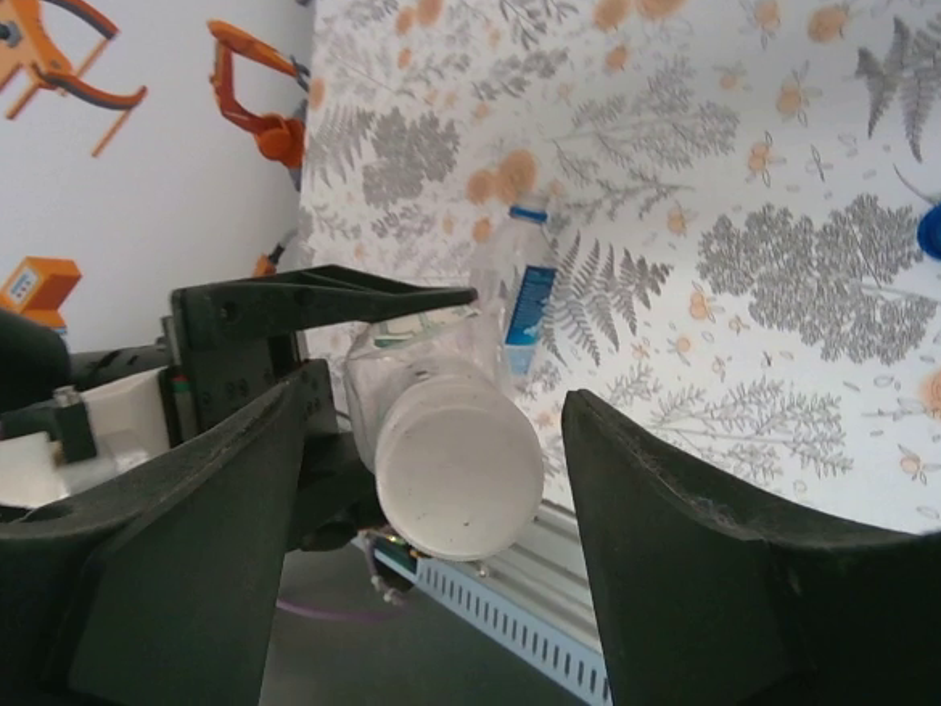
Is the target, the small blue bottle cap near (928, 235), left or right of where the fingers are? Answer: For the small blue bottle cap near (928, 235), it's right.
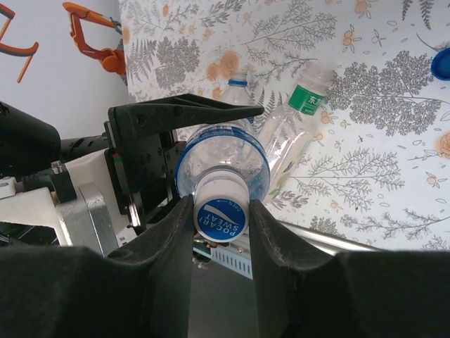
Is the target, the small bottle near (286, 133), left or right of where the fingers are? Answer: For the small bottle near (286, 133), it's right.
